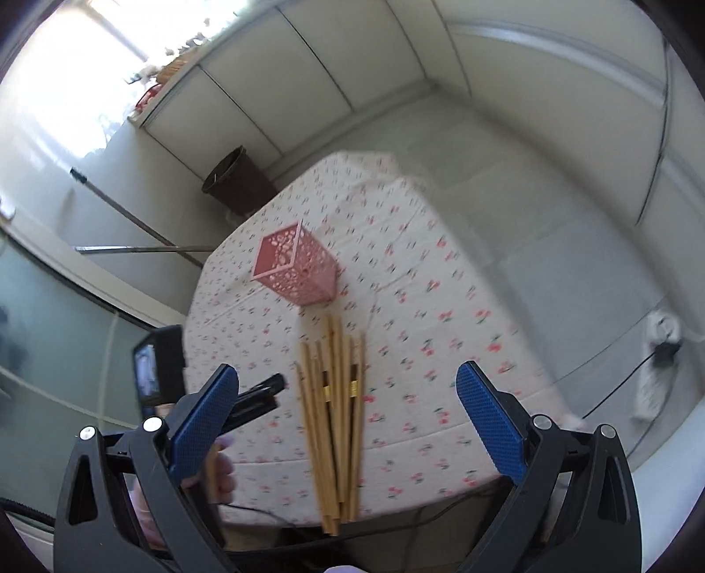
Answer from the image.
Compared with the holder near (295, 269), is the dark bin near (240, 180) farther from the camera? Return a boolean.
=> True
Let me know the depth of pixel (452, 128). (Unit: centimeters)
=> 83.1 cm.
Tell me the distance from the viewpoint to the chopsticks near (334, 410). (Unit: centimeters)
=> 30.9 cm.
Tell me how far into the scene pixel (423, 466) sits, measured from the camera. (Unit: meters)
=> 0.232 m.
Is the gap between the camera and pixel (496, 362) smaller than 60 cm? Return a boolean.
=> True
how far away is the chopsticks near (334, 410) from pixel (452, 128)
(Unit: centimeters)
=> 100.2 cm.
